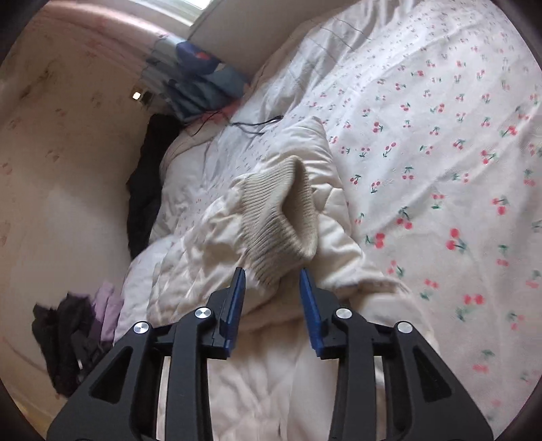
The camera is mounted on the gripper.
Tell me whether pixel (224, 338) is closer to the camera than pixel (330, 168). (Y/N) Y.
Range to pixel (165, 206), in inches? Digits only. 28.6
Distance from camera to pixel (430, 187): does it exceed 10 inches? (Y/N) N.
